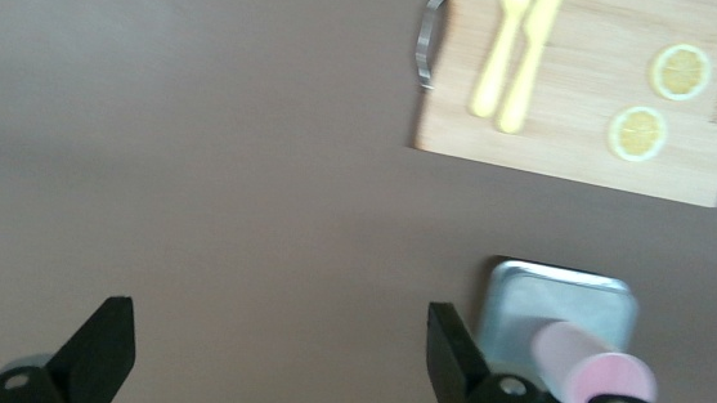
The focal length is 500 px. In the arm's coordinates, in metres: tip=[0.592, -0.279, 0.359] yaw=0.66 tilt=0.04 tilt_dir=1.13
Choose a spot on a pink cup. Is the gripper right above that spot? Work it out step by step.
Pink cup: pixel (582, 367)
Going straight down, the gripper lands at: (292, 174)
Error right in the picture ≈ 0.252 m
Error up in the picture ≈ -0.160 m
Picture right, in the arm's axes = (cos(yaw), sin(yaw)) = (cos(0.66), sin(0.66)) = (0.790, 0.613)
Picture up, in the arm's axes = (-sin(yaw), cos(yaw)) = (-0.613, 0.790)
Move = error right · picture right + error up · picture up = 0.252 · (0.790, 0.613) + (-0.160) · (-0.613, 0.790) = (0.297, 0.028) m
Target = tip + move = (0.592, -0.279) + (0.297, 0.028) = (0.889, -0.251) m
Length of the move = √(0.297² + 0.028²) = 0.298 m
Lined up (within 0.02 m)? 0.298 ≥ 0.02, so no
